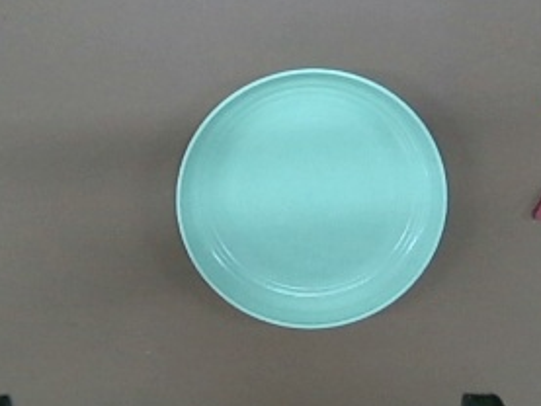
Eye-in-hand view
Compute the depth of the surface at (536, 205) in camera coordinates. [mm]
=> 581
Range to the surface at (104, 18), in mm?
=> 541
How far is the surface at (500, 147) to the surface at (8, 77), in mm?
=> 371
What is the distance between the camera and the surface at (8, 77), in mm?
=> 553
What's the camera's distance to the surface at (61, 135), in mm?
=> 566
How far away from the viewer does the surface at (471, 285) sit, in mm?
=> 599
